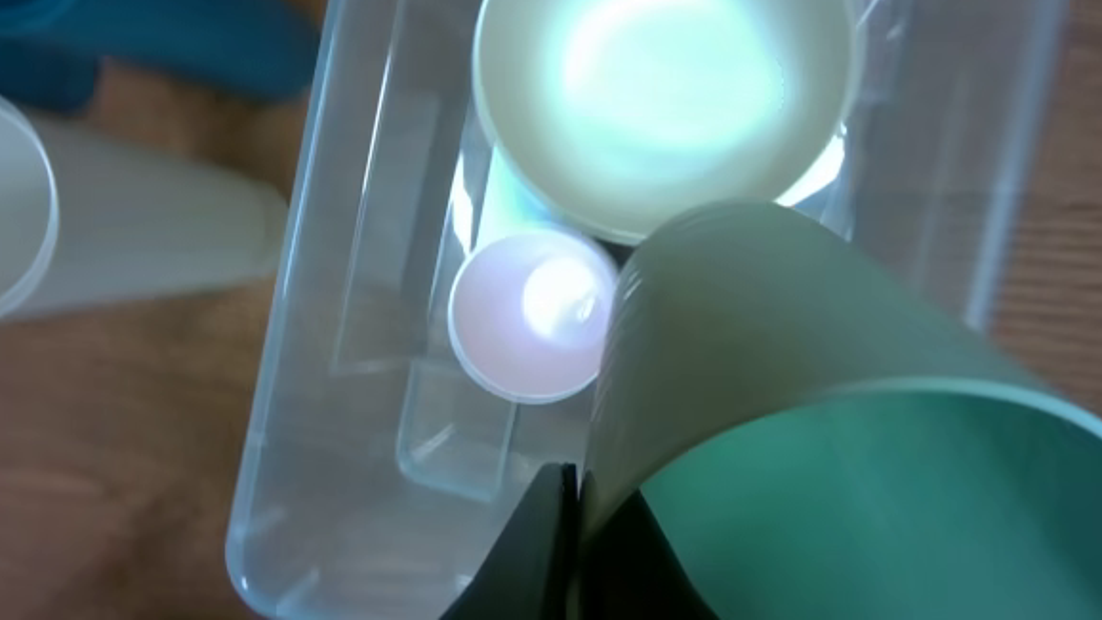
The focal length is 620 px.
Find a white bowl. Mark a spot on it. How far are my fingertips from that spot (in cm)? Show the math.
Where the fingertips would meet: at (574, 501), depth ≈ 9.5 cm
White bowl: at (668, 56), depth ≈ 32.1 cm
Ahead = object depth - fingertip depth = 32.1 - 9.5 = 22.6 cm
Right of the fingertips ≈ 4.8 cm
Down from the fingertips ≈ -14.8 cm
Straight-line distance = √(ahead² + right² + down²) = √(22.6² + 4.8² + (-14.8)²) = 27.4 cm
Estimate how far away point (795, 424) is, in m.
0.128
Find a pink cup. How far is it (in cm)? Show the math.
Position in the image: (532, 292)
Edge pixels: (510, 400), (545, 230)
Size in pixels = √((545 - 510)² + (400 - 230)²) = 174 px
Real size ≈ 7.6 cm
Distance from the camera = focal length · real size / size in pixels = 620 · 7.6 / 174 = 27.1 cm
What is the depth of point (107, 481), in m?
0.432
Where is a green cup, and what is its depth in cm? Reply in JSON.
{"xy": [872, 475], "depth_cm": 11.5}
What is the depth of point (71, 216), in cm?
24.8
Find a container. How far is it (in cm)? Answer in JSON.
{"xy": [393, 458], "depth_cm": 39.6}
